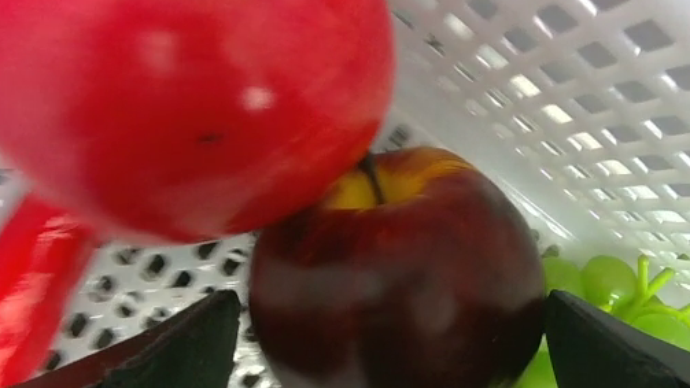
Should the gripper translate right or left in the image frame to decrease separation from the red pepper near (14,313)?
Answer:
left
Taking the bright red fruit near (159,52) as reference, does the red pepper near (14,313) lie to the right or left of it in the picture?
Answer:
left
Gripper needs to line up with the white basket near (665,80). Right or left?
Answer:
right
In camera depth, does carrying the red pepper near (14,313) to the bright red fruit near (159,52) take it farther from the lens or closer to the lens?
Answer:
closer
Using the bright red fruit near (159,52) as the anchor, say whether the dark red apple near (398,313) is right or left of it in the image.
Answer:
right
